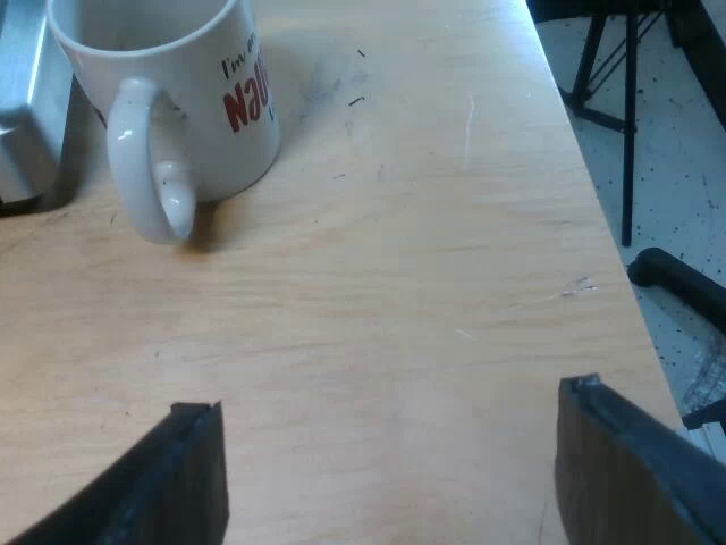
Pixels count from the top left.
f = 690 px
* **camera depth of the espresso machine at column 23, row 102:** 32.0 cm
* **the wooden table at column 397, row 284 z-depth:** 32.1 cm
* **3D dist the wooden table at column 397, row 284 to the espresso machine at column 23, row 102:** 19.1 cm
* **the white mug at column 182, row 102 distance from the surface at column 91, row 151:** 10.8 cm
